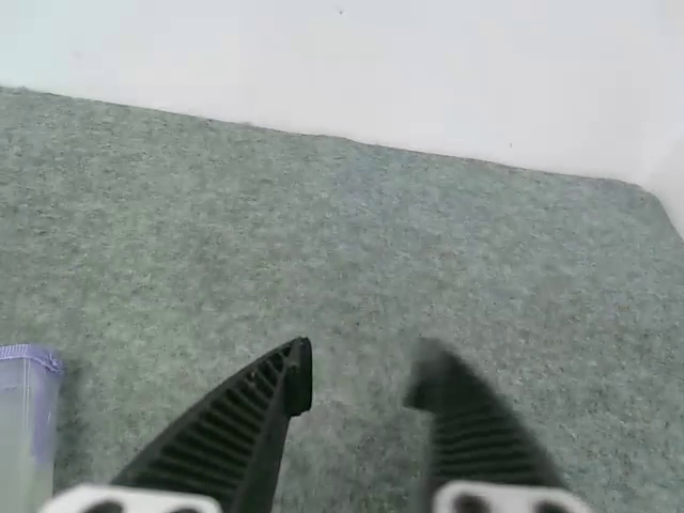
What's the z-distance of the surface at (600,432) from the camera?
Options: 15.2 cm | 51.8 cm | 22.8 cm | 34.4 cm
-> 34.4 cm
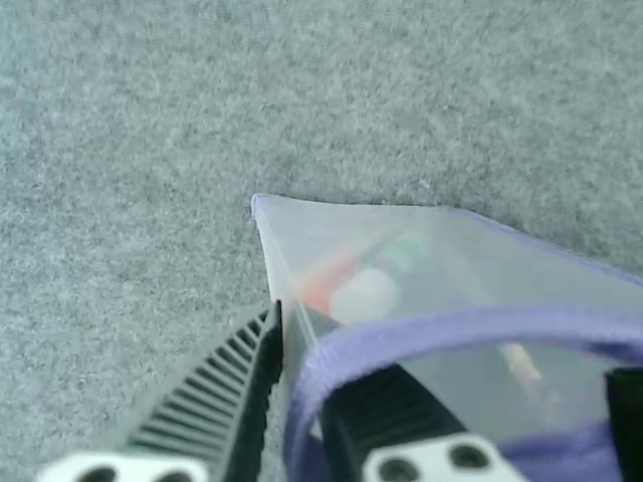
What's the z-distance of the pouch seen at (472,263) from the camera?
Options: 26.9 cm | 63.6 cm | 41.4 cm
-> 26.9 cm
